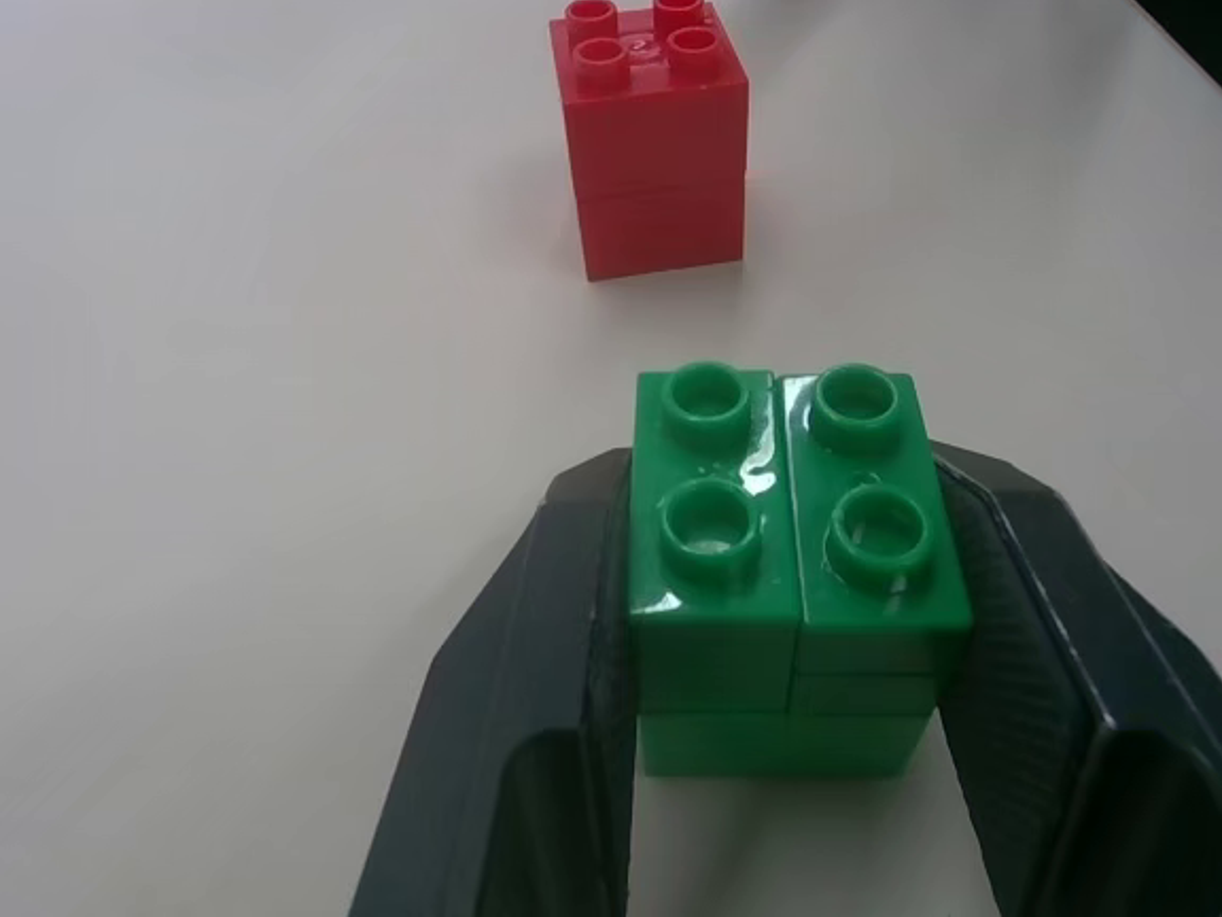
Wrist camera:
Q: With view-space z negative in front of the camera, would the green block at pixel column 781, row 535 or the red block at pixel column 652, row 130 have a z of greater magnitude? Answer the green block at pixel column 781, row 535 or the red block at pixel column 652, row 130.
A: The red block
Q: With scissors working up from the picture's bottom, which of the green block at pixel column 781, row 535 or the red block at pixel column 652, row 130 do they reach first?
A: The green block
